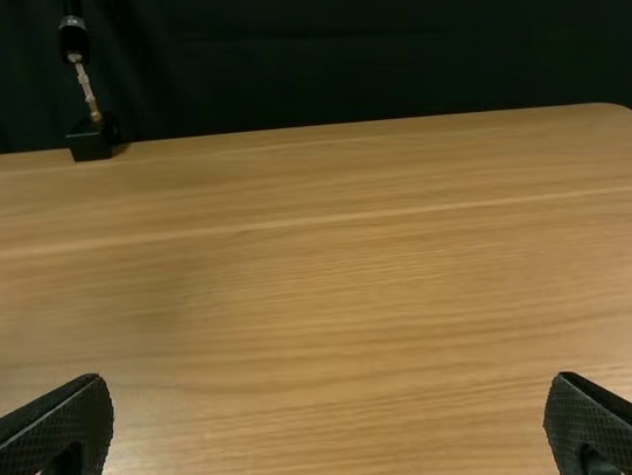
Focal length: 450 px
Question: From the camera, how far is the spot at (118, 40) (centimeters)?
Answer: roughly 64.1 cm

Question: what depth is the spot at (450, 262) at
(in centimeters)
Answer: roughly 36.2 cm

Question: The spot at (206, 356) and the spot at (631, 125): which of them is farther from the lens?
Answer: the spot at (631, 125)

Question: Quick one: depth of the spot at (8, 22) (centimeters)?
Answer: roughly 60.3 cm

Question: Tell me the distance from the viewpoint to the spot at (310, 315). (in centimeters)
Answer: roughly 32.3 cm

